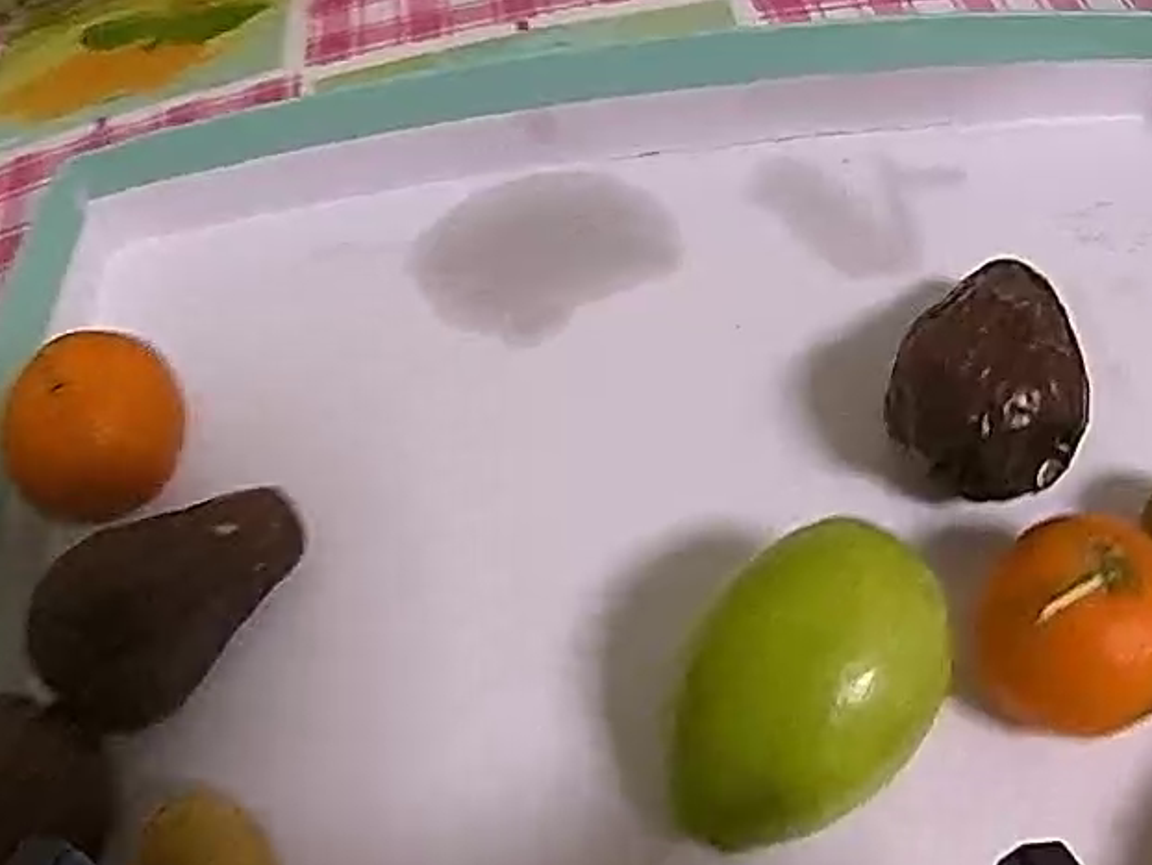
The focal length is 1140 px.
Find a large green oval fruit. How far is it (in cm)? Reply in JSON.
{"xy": [812, 686], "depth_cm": 15.4}
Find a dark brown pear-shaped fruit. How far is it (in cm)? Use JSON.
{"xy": [158, 606], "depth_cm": 18.6}
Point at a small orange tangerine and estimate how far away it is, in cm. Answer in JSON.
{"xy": [93, 421], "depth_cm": 20.5}
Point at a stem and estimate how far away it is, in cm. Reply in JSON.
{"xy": [1101, 580], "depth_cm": 15.5}
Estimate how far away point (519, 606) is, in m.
0.204
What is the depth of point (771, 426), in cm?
21.4
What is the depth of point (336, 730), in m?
0.197
